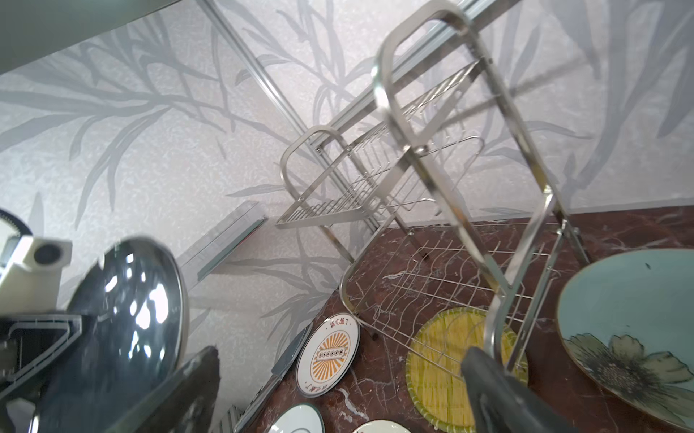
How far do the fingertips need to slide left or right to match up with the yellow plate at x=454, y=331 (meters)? 0.204 m to the right.
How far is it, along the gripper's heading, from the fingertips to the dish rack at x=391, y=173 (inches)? 5.6 in.
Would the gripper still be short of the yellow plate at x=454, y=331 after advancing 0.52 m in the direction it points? no
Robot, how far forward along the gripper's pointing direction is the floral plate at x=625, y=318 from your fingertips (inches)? I'd say 5.9 in.
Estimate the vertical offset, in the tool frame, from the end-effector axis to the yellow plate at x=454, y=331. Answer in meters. The gripper's vertical error to the yellow plate at x=454, y=331, expressed in its own frame, is 0.265 m down.
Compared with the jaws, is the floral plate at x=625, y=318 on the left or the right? I'm going with right.
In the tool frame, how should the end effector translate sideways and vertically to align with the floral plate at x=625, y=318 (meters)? Move 0.357 m to the right and 0.150 m down.
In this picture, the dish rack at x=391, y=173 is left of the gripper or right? For the dish rack at x=391, y=173, it's right.
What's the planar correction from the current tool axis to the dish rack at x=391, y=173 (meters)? The sideways and vertical offset from the gripper's axis to the dish rack at x=391, y=173 is 0.049 m to the right and 0.025 m up.
